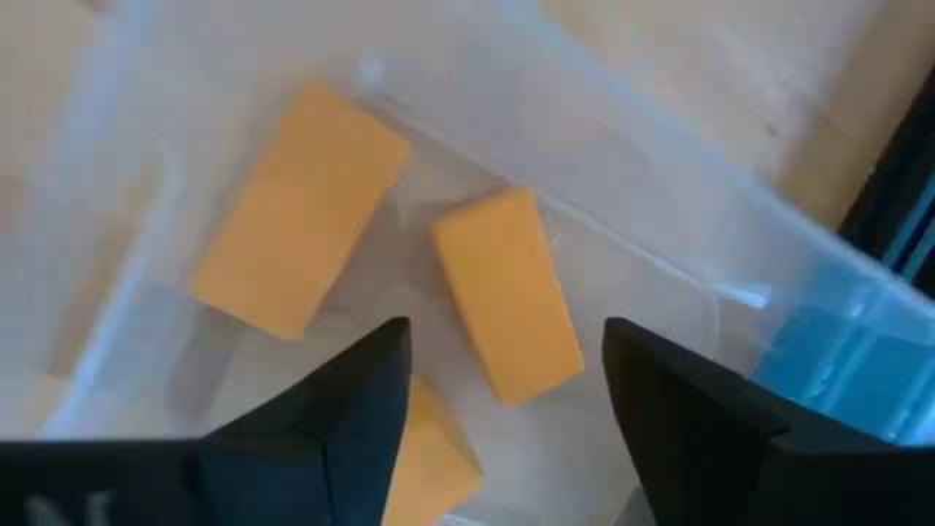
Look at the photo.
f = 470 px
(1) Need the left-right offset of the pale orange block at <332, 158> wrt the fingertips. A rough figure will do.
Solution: left: 0.04 metres
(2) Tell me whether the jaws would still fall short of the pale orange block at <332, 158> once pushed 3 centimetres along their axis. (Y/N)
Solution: N
